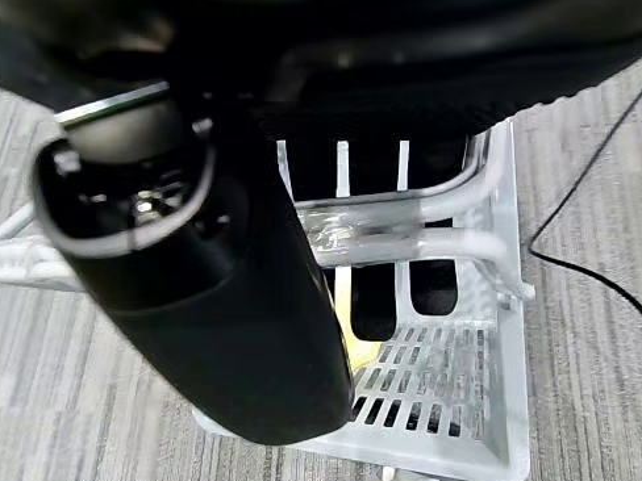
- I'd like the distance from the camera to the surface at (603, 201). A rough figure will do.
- 60 centimeters
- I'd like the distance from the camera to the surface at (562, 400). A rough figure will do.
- 52 centimeters
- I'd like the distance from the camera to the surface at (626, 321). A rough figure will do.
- 53 centimeters
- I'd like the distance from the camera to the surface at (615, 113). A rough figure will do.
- 64 centimeters
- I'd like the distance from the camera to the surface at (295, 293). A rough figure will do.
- 7 centimeters
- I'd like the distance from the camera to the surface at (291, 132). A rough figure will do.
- 7 centimeters
